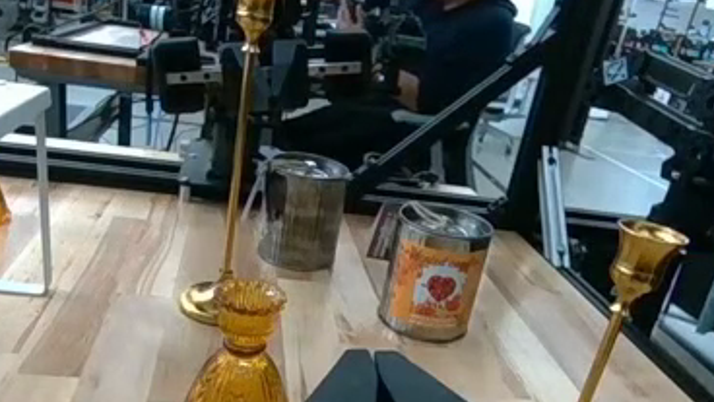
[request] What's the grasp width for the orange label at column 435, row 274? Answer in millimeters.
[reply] roughly 66 mm
